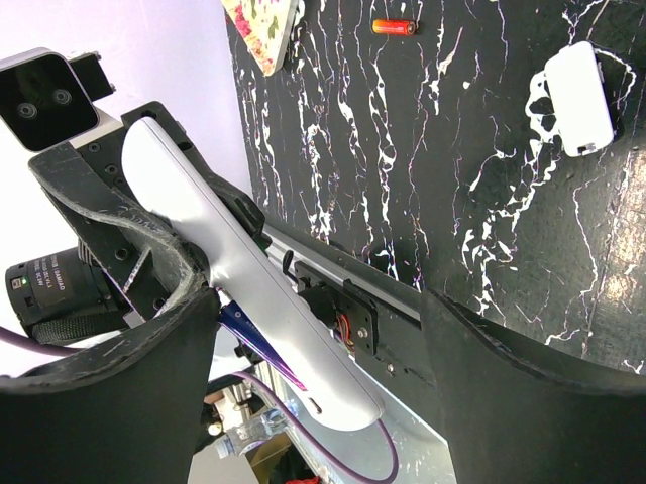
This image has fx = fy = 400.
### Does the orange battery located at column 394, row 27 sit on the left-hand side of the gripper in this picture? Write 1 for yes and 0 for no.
0

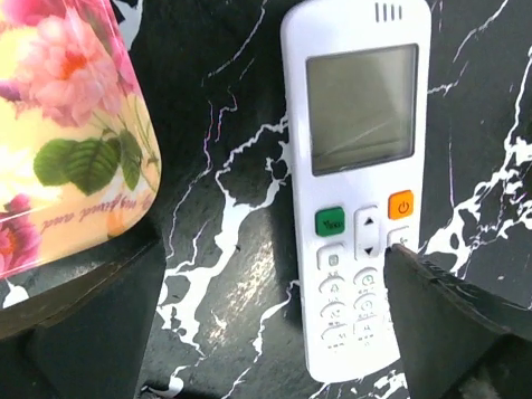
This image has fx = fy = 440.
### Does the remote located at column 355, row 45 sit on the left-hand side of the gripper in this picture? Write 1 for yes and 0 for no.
0

